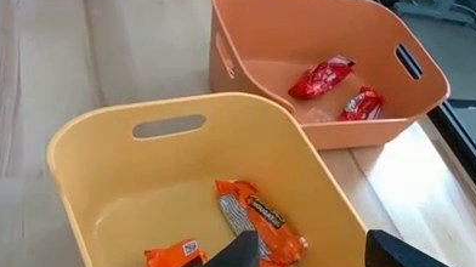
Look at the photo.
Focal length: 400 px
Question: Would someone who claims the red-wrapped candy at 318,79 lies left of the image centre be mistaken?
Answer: yes

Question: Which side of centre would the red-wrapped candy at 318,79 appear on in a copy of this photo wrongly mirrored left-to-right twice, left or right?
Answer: right

